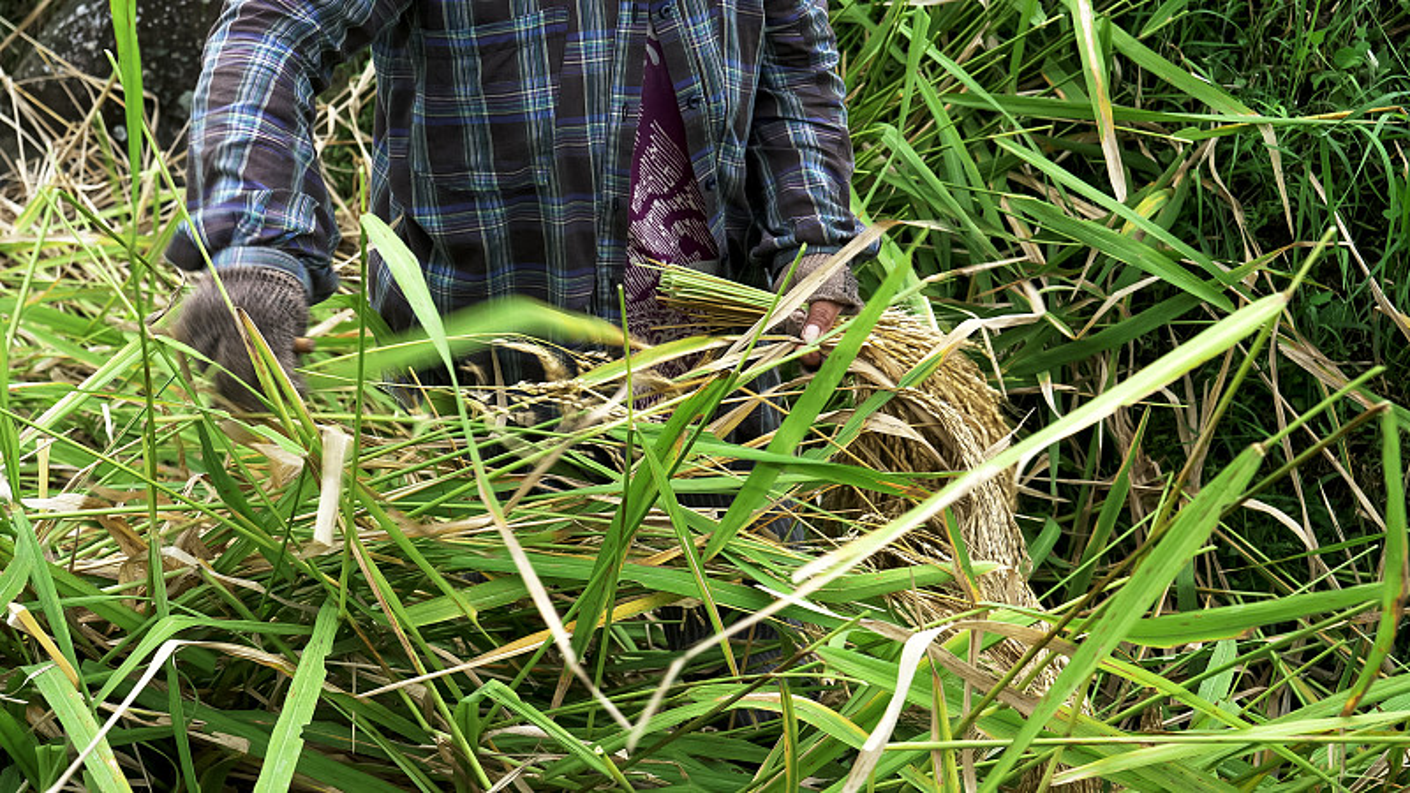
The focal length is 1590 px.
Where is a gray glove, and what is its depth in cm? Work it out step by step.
Position in the image: (226, 337)
Edge pixels: (215, 388), (274, 268)
Size in pixels = sqrt((274 - 215)^2 + (388 - 268)^2) = 134 px
Real size ≈ 12.7 cm
Distance = focal length * real size / size in pixels = 1590 * 12.7 / 134 = 150.7 cm
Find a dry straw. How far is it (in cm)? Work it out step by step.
Position in the image: (912, 446)
Edge pixels: (675, 266), (1053, 672)
Size in pixels = sqrt((1053 - 675)^2 + (672 - 266)^2) = 555 px
Real size ≈ 59.7 cm
Distance = focal length * real size / size in pixels = 1590 * 59.7 / 555 = 171.0 cm
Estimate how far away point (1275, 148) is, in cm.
219.1
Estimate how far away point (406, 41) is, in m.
1.863
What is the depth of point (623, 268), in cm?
195.3
